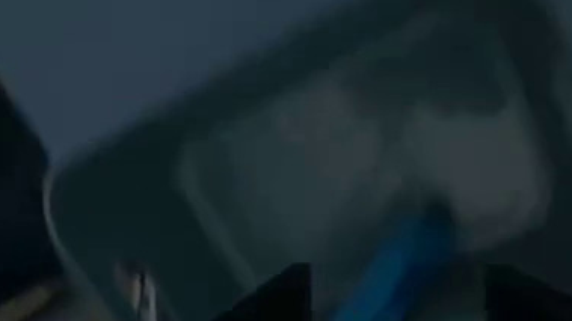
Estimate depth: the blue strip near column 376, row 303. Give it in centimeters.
20.8 cm
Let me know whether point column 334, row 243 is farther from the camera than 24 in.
No
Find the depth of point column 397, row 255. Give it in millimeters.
217 mm
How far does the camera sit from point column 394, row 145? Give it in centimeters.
23.0 cm
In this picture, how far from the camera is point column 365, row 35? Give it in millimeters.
220 mm
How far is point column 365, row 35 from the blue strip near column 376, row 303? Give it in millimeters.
118 mm
